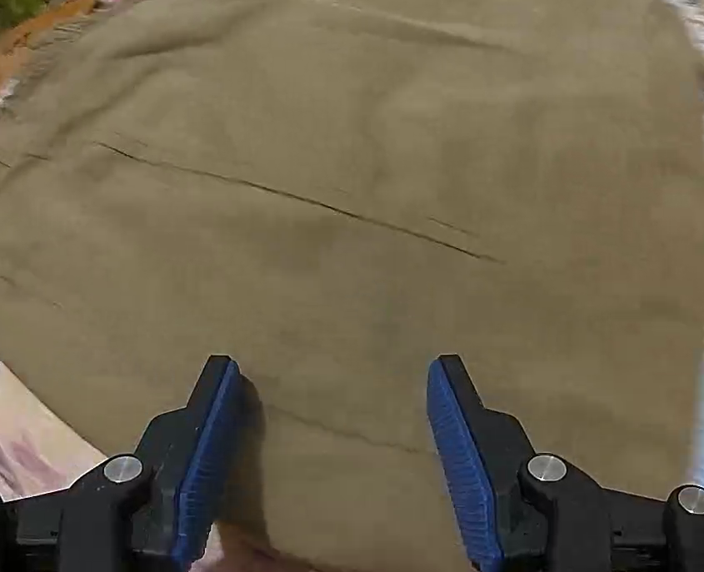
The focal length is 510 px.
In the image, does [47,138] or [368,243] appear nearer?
[368,243]

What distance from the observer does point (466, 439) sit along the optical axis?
0.09 metres

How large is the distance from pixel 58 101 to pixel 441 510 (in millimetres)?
227

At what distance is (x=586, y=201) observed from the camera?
0.489 feet

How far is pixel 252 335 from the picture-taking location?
0.13 meters

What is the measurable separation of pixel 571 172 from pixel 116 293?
0.15m

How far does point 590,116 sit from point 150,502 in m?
0.18

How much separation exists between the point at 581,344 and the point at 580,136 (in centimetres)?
7.7

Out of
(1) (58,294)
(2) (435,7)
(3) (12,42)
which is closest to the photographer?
(1) (58,294)

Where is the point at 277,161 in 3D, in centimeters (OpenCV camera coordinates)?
(-2.3, -3.9, 15.8)

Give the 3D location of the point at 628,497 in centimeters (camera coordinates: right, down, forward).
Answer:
(4.7, 3.7, 7.4)

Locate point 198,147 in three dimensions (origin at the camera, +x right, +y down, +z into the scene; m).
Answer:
(-0.052, -0.046, 0.164)

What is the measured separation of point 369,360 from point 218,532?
5.9 cm

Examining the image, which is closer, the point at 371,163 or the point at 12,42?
the point at 371,163

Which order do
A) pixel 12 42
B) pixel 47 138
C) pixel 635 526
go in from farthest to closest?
1. pixel 12 42
2. pixel 47 138
3. pixel 635 526

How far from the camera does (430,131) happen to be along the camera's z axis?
16.1 cm

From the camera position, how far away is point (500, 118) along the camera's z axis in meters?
0.16

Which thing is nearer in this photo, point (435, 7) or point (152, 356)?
point (152, 356)

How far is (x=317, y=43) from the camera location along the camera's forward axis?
0.19m

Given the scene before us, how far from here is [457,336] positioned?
0.13 meters

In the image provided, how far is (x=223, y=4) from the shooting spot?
0.20 m

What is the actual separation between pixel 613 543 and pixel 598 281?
8.7 centimetres

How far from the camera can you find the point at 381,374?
0.416 ft
